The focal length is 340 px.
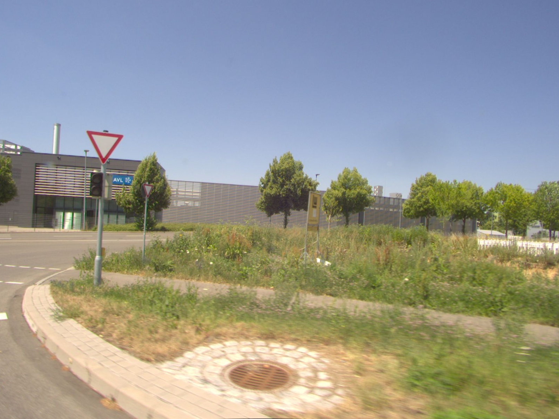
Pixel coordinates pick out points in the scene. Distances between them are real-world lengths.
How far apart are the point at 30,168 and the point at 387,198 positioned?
63.9m

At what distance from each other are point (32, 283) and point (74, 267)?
3.94 m

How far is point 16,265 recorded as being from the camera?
41.9ft

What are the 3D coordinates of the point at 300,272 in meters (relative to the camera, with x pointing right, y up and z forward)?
(0.64, -1.90, 10.68)

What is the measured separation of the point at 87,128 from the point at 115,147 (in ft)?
2.34

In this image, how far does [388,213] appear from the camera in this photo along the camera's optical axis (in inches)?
2753

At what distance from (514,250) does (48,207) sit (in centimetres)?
6617

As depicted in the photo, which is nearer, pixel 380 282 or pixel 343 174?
pixel 380 282

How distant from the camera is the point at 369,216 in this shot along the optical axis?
6777cm

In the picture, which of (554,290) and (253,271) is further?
(253,271)

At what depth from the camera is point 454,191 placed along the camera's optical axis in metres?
50.1

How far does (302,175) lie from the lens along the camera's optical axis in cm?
4449

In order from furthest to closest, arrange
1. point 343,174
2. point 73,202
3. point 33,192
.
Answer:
point 73,202 → point 33,192 → point 343,174

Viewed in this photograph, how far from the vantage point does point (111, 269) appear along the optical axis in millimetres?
12226

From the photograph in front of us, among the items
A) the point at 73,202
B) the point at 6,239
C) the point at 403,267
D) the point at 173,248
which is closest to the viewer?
the point at 403,267

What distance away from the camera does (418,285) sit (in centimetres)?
958

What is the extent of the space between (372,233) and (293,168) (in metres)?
18.5

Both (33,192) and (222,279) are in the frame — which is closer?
(222,279)

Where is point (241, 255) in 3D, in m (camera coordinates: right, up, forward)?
(-1.49, -1.74, 13.44)

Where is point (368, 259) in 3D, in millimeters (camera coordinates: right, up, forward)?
(3214, -1755, 12666)

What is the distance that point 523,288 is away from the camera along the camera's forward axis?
9.30 metres

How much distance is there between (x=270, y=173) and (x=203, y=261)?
34.8 meters

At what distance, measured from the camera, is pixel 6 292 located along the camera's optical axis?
725 centimetres
